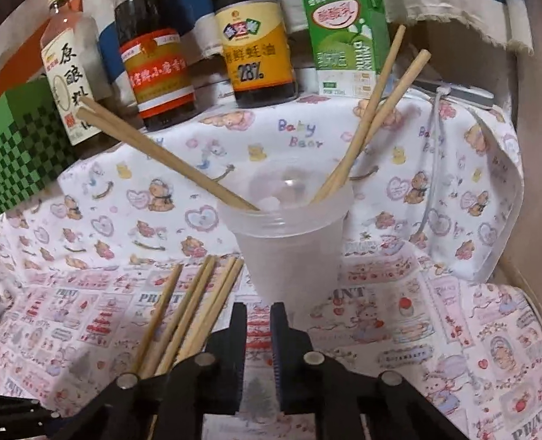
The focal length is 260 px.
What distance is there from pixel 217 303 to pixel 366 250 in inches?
6.24

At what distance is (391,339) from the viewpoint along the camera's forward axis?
0.163 metres

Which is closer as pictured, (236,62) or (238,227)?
(238,227)

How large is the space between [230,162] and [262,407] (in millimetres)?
201

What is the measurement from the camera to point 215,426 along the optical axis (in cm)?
12.5

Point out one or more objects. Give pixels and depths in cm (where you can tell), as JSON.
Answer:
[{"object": "green checkered box", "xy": [18, 147]}, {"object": "green milk carton", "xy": [346, 39], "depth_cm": 17.1}, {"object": "translucent plastic cup", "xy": [292, 246], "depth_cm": 15.6}, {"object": "loose chopsticks", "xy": [193, 308], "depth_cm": 21.9}, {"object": "white cord", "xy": [433, 151]}]

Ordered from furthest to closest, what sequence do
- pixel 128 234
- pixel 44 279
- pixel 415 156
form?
1. pixel 44 279
2. pixel 128 234
3. pixel 415 156

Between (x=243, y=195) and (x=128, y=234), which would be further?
(x=128, y=234)

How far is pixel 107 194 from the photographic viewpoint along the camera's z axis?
0.777 ft

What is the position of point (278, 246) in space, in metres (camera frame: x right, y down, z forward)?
(0.004, 0.016, 0.156)

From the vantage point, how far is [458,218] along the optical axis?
249 mm

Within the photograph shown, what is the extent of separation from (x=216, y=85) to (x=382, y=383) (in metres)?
0.330

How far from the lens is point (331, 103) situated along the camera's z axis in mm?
194

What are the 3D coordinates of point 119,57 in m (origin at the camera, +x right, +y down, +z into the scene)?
(-0.164, -0.189, 0.203)

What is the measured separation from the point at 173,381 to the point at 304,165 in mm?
196

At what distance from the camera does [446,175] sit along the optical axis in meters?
0.205

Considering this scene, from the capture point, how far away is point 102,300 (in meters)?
0.243

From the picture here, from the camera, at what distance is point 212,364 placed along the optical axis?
72mm
